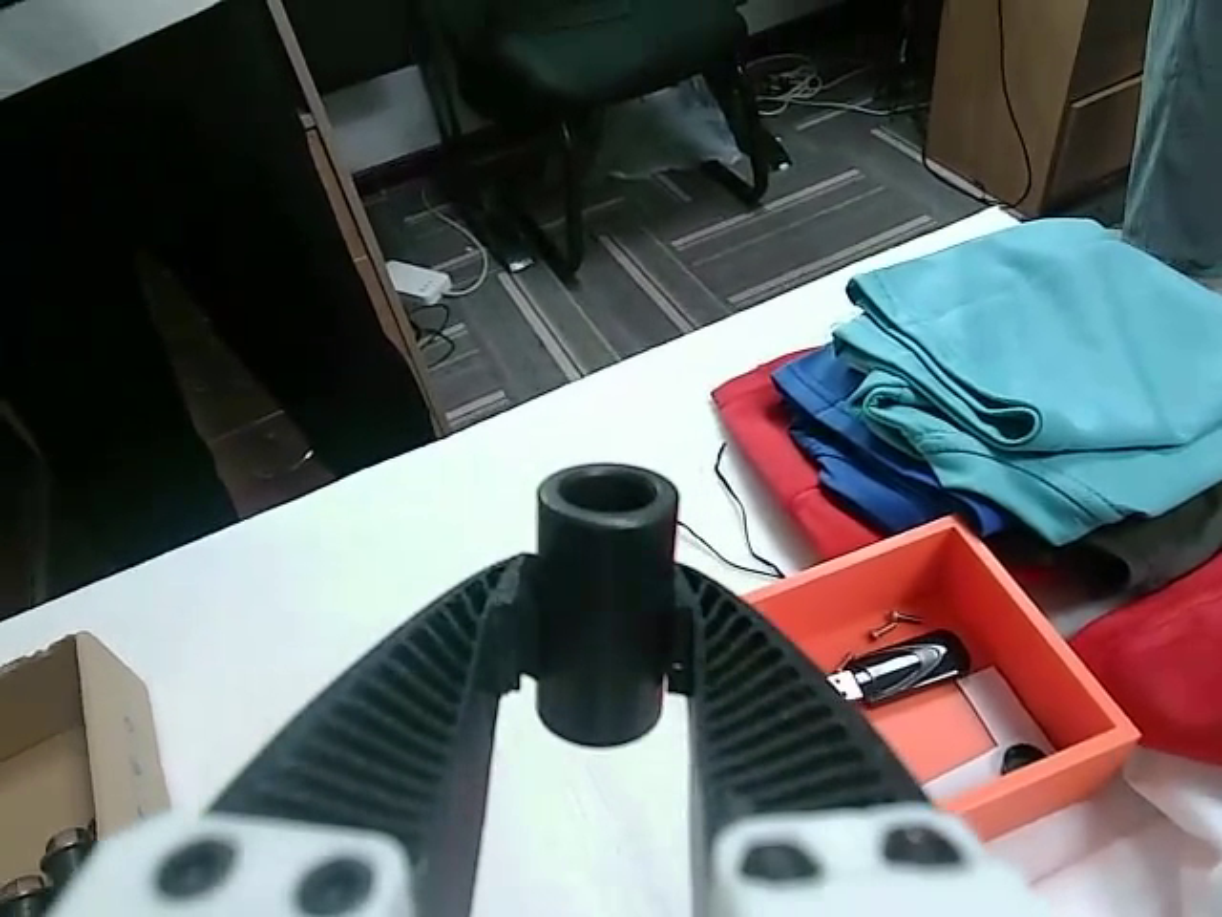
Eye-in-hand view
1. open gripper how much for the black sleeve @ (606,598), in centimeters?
approx. 2.0 centimeters
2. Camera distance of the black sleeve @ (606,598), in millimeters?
approx. 123 millimeters
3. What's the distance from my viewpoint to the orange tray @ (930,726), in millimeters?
approx. 340 millimeters
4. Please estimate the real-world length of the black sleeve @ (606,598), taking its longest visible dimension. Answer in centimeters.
approx. 4.4 centimeters
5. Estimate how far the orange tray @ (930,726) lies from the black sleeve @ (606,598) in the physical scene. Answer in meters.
approx. 0.264 meters
